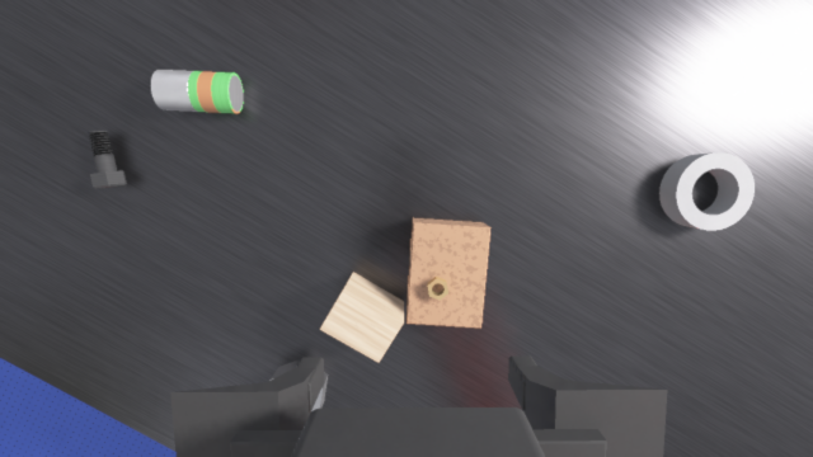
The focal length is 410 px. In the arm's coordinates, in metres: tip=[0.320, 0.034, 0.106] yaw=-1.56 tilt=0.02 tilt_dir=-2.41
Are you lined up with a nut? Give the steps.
Nut: at (440, 293)
Spot straight below the gripper: (412, 289)
Error right in the picture ≈ 0.019 m
Error up in the picture ≈ -0.002 m
Picture right, in the arm's axes = (cos(yaw), sin(yaw)) = (cos(-1.56), sin(-1.56)) = (0.011, -1.000)
Picture up, in the arm's axes = (-sin(yaw), cos(yaw)) = (1.000, 0.011)
Move = error right × picture right + error up × picture up = 0.019 × (0.011, -1.000) + (-0.002) × (1.000, 0.011) = (-0.002, -0.019) m
Goal = tip + move = (0.320, 0.034) + (-0.002, -0.019) = (0.318, 0.015) m
Distance to move = √((-0.002)² + (-0.019)²) = 0.019 m
Lined up (within 0.02 m)? 0.019 < 0.02, so yes
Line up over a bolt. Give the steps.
Bolt: at (104, 163)
Spot straight below the gripper: (412, 289)
Error right in the picture ≈ -0.210 m
Error up in the picture ≈ 0.089 m
Picture right, in the arm's axes = (cos(yaw), sin(yaw)) = (cos(-1.56), sin(-1.56)) = (0.011, -1.000)
Picture up, in the arm's axes = (-sin(yaw), cos(yaw)) = (1.000, 0.011)
Move = error right × picture right + error up × picture up = -0.210 × (0.011, -1.000) + 0.089 × (1.000, 0.011) = (0.087, 0.211) m
Goal = tip + move = (0.320, 0.034) + (0.087, 0.211) = (0.407, 0.245) m
Distance to move = √(0.087² + 0.211²) = 0.228 m
Lined up already (within 0.02 m)? 0.228 ≥ 0.02, so no
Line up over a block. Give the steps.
Block: at (365, 317)
Spot straight below the gripper: (412, 289)
Error right in the picture ≈ -0.030 m
Error up in the picture ≈ -0.014 m
Picture right, in the arm's axes = (cos(yaw), sin(yaw)) = (cos(-1.56), sin(-1.56)) = (0.011, -1.000)
Picture up, in the arm's axes = (-sin(yaw), cos(yaw)) = (1.000, 0.011)
Move = error right × picture right + error up × picture up = -0.030 × (0.011, -1.000) + (-0.014) × (1.000, 0.011) = (-0.014, 0.030) m
Goal = tip + move = (0.320, 0.034) + (-0.014, 0.030) = (0.306, 0.064) m
Distance to move = √((-0.014)² + 0.030²) = 0.033 m
Lined up already (within 0.02 m)? 0.033 ≥ 0.02, so no
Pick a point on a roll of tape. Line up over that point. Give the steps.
Roll of tape: at (727, 196)
Spot straight below the gripper: (412, 289)
Error right in the picture ≈ 0.224 m
Error up in the picture ≈ 0.058 m
Picture right, in the arm's axes = (cos(yaw), sin(yaw)) = (cos(-1.56), sin(-1.56)) = (0.011, -1.000)
Picture up, in the arm's axes = (-sin(yaw), cos(yaw)) = (1.000, 0.011)
Move = error right × picture right + error up × picture up = 0.224 × (0.011, -1.000) + 0.058 × (1.000, 0.011) = (0.060, -0.223) m
Goal = tip + move = (0.320, 0.034) + (0.060, -0.223) = (0.380, -0.189) m
Distance to move = √(0.060² + (-0.223)²) = 0.231 m
Lined up already (within 0.02 m)? 0.231 ≥ 0.02, so no
